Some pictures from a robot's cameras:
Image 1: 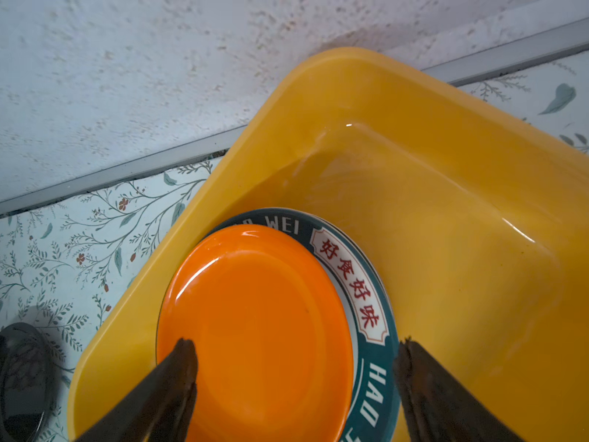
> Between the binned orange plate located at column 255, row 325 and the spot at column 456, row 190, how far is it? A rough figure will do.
18 cm.
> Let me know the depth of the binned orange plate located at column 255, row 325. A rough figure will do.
18 cm.
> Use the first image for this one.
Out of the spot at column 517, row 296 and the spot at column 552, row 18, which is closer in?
The spot at column 517, row 296.
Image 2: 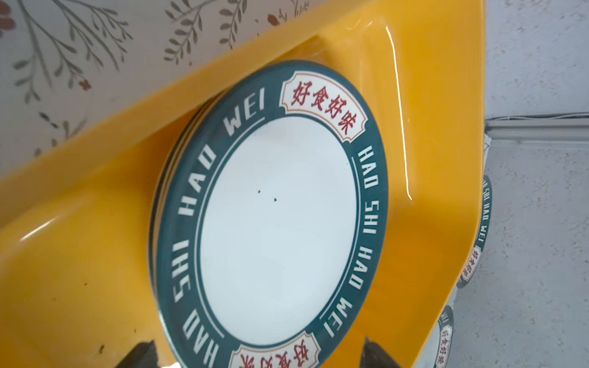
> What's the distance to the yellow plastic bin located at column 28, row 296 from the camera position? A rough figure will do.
10 cm.
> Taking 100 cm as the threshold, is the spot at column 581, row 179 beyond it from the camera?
No.
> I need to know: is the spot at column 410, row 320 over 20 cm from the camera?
Yes.
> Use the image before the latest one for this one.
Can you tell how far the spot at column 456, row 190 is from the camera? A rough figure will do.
19 cm.
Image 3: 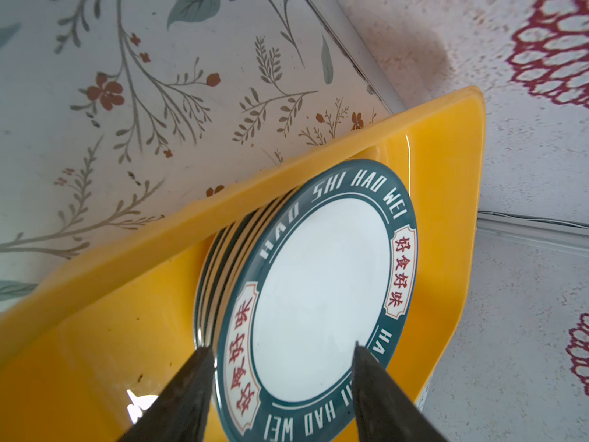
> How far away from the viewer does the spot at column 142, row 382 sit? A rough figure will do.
13 cm.
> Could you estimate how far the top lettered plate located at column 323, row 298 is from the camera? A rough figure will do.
17 cm.
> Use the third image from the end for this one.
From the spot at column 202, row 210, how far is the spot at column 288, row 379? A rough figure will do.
13 cm.
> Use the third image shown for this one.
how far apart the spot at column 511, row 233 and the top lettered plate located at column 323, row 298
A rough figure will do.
62 cm.
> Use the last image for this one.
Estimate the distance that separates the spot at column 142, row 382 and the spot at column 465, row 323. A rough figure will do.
69 cm.
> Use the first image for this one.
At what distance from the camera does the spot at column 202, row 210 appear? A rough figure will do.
20 cm.
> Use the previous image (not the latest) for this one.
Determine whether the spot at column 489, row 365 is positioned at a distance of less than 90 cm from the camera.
Yes.
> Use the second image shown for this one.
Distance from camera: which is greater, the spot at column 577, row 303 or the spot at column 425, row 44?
The spot at column 577, row 303.
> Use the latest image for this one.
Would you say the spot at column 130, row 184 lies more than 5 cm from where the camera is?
Yes.
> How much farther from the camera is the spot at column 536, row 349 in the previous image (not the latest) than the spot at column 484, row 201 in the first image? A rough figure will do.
38 cm.
